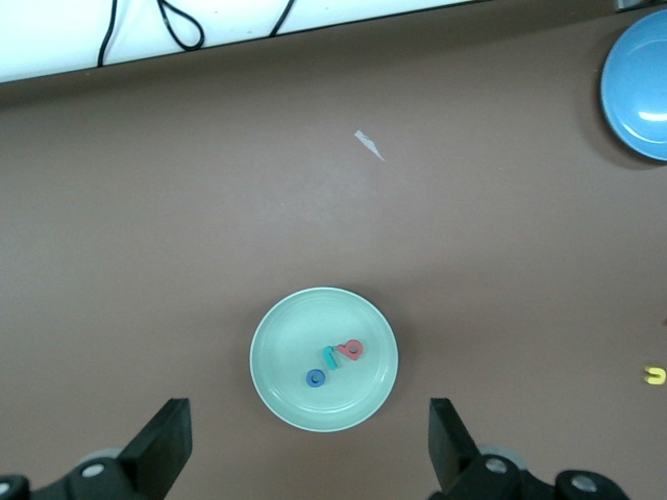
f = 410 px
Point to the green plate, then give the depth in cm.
(282, 385), 55.5cm

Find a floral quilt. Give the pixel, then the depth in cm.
I can't answer that: there isn't a floral quilt in the photo.

